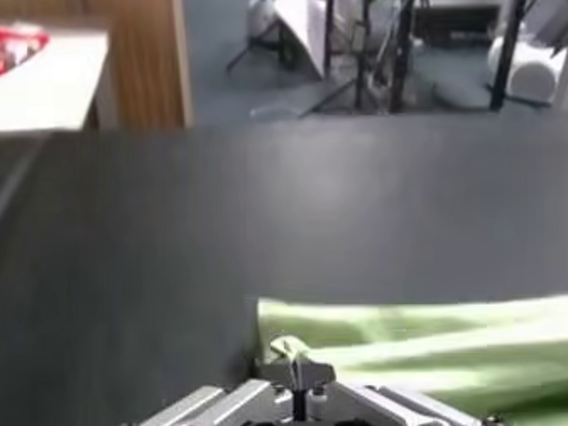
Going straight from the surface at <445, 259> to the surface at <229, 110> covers 250.5 cm.
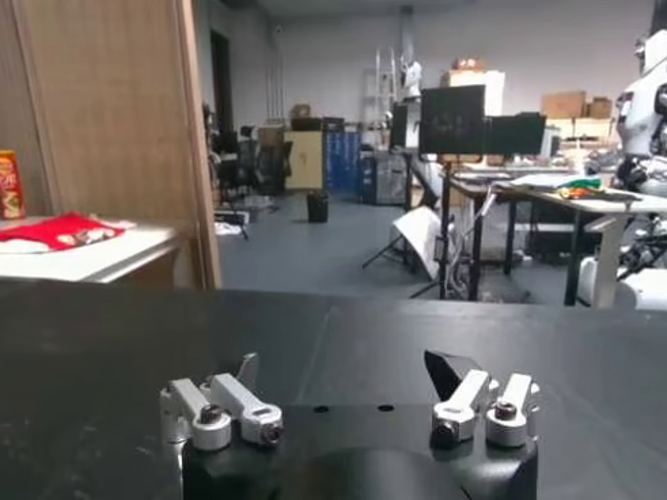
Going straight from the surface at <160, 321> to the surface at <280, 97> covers 742.6 cm.
